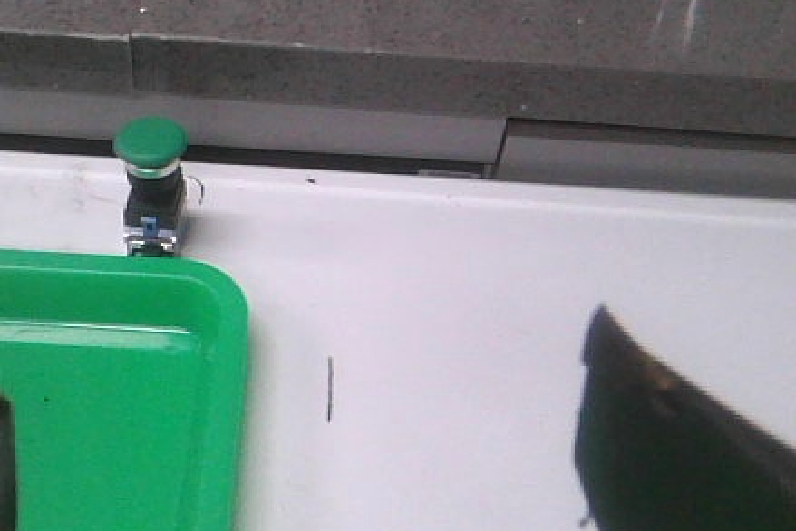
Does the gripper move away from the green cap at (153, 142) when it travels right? Yes
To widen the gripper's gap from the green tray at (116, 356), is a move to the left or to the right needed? Right
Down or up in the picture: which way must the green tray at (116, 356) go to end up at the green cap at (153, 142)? Up
